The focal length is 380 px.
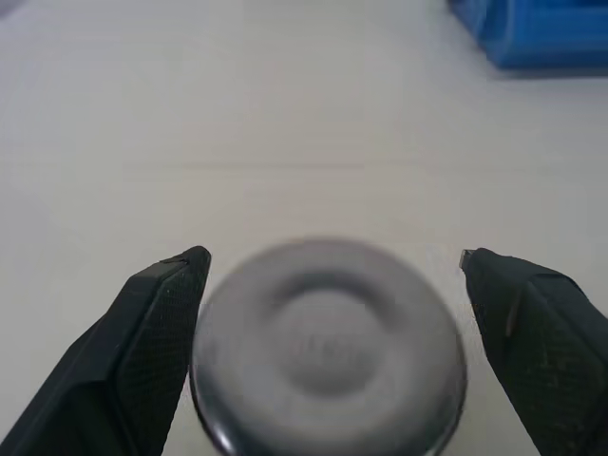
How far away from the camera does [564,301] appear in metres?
0.07

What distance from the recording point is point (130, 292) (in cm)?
7.0

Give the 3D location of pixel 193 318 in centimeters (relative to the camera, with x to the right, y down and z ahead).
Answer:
(-2.6, 2.1, 8.8)

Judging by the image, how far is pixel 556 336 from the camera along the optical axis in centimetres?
6.2

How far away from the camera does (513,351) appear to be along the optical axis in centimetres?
7.4

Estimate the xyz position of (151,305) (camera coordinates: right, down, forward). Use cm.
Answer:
(-2.7, 1.4, 6.7)

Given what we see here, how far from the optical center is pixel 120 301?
2.68 inches

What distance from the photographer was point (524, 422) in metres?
0.07

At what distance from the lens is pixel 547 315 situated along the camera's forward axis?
6.5 cm

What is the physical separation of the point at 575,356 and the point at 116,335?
0.241ft

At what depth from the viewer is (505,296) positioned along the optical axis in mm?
75

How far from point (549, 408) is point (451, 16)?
1.354ft

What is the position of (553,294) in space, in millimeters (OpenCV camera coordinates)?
(45, 12, 67)

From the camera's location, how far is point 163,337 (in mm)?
71
